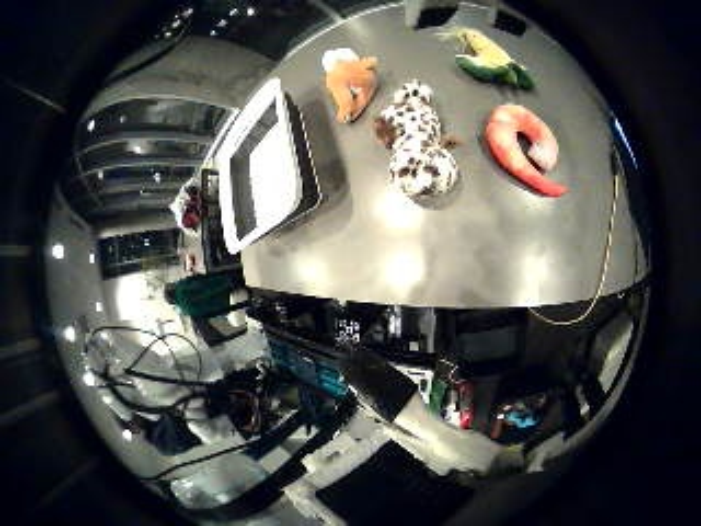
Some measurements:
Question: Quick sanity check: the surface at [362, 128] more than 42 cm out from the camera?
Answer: no

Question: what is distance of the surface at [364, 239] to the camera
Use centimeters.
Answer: Somewhere near 30.8 cm.

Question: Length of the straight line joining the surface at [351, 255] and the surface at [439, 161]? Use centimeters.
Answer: Just about 22.3 cm.

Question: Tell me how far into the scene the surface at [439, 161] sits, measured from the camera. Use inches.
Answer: 6.2 in or so.

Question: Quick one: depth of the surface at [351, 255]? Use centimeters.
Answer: The surface at [351, 255] sits about 32.8 cm away.

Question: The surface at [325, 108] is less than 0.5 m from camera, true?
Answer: yes

